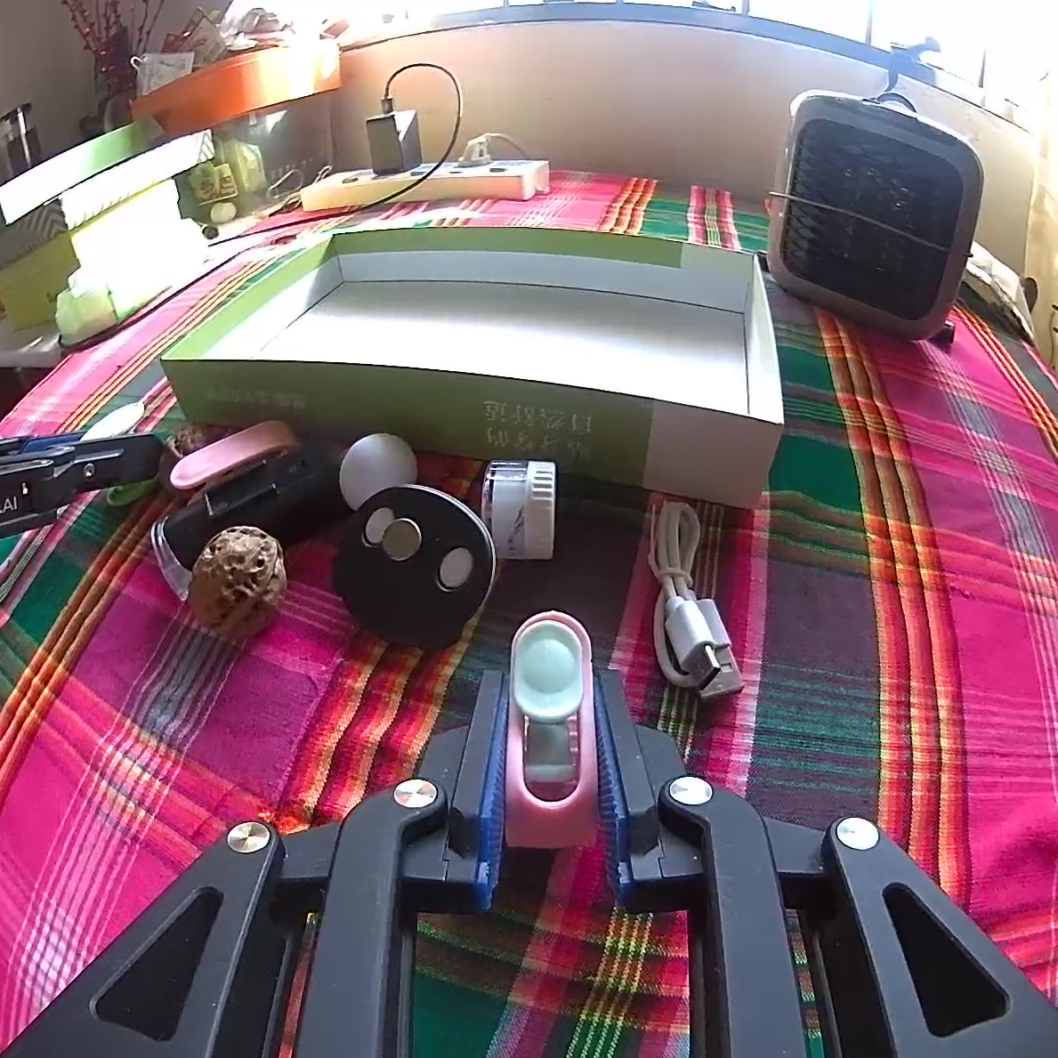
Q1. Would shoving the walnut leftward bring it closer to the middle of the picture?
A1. no

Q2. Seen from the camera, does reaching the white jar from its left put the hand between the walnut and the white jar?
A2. yes

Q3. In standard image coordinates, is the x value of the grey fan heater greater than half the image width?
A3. yes

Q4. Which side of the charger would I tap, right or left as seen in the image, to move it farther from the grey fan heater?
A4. right

